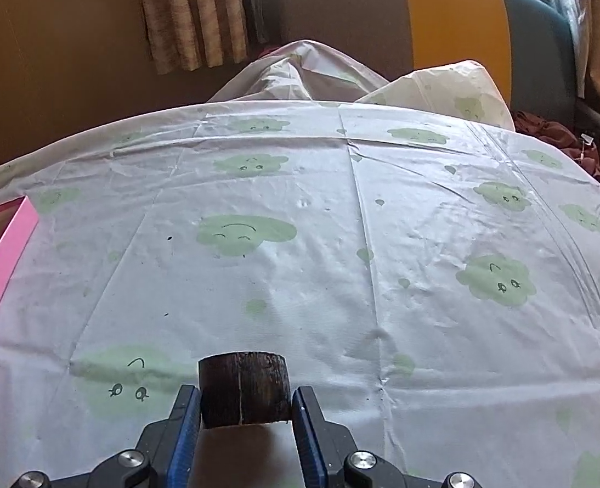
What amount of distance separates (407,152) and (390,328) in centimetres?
21.4

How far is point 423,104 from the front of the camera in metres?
0.528

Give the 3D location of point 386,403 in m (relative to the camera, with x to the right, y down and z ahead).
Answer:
(0.041, 0.069, 0.136)

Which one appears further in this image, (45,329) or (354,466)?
(45,329)

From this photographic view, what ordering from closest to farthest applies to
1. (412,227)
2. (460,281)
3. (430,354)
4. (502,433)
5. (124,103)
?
1. (502,433)
2. (430,354)
3. (460,281)
4. (412,227)
5. (124,103)

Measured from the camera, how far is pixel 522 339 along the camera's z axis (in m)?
0.162

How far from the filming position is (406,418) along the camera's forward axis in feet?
0.428

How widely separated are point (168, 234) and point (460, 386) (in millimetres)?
212

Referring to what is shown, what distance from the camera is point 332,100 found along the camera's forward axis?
704mm

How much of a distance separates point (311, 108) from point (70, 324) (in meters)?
0.372

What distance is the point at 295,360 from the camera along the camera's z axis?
0.506ft

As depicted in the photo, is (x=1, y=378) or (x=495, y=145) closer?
(x=1, y=378)

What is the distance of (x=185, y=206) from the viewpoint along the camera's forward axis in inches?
10.20

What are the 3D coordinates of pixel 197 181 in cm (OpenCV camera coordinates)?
(-8.8, -5.7, 28.7)

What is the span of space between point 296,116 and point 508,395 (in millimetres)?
358

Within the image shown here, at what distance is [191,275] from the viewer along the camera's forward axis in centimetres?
20.0

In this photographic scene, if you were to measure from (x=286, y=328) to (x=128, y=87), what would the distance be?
1.324 m

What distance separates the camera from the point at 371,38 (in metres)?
0.851

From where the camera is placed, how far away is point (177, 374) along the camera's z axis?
0.147m

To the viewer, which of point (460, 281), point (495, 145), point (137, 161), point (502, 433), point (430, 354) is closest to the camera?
point (502, 433)

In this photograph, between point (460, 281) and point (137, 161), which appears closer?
point (460, 281)

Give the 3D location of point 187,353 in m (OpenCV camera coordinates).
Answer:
(-0.056, 0.055, 0.157)

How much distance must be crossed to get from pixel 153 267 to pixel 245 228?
0.069 m
